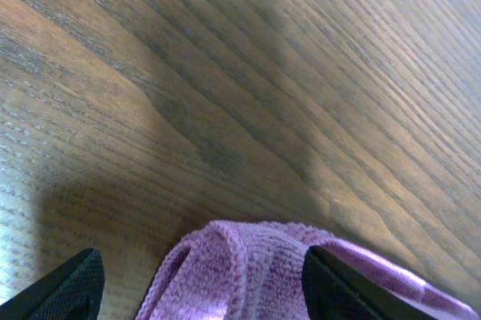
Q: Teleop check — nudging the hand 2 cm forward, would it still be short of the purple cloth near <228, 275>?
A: no
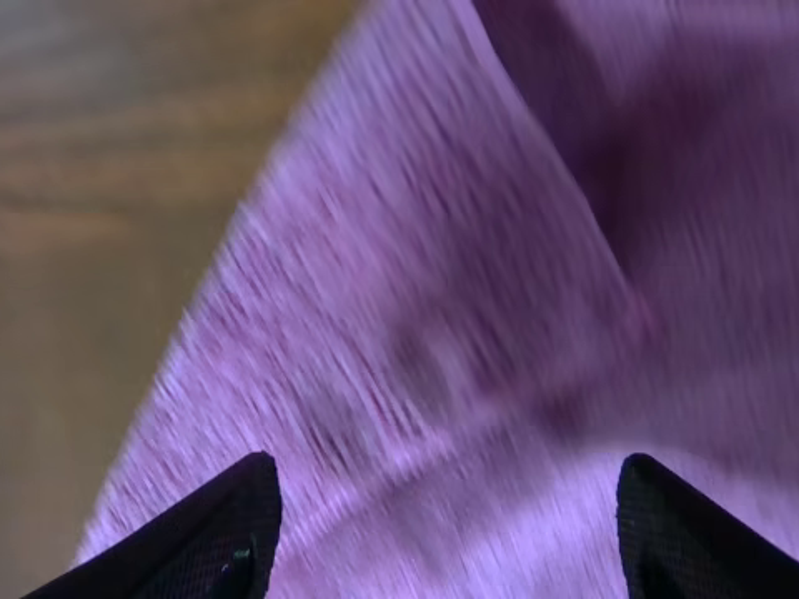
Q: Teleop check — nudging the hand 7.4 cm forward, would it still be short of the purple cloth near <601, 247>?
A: no
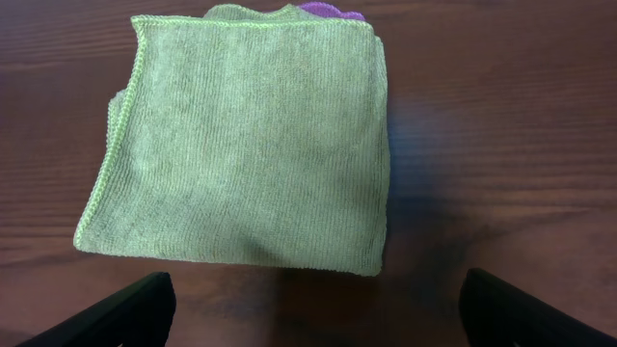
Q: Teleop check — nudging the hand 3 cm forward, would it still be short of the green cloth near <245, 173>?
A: yes
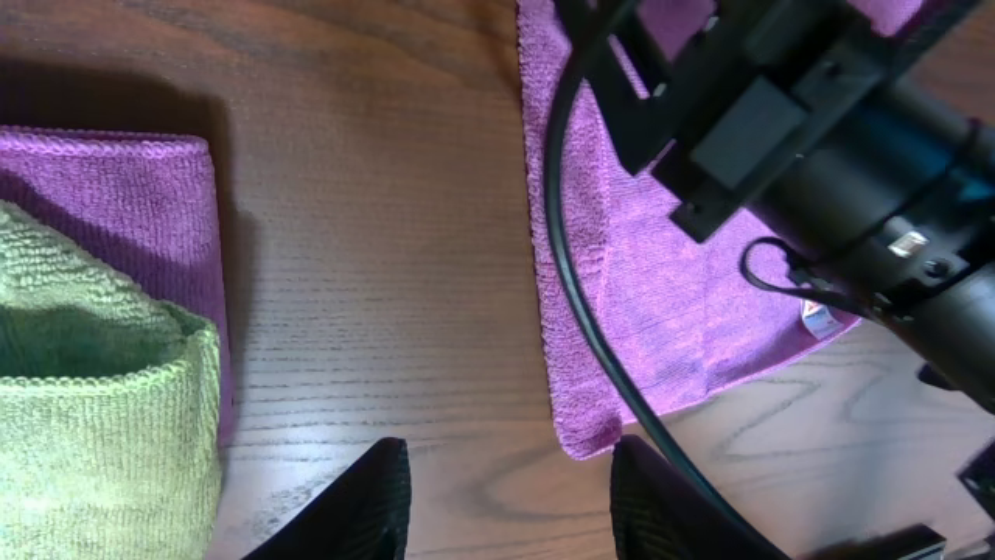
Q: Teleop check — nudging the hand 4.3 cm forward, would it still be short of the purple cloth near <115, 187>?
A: yes
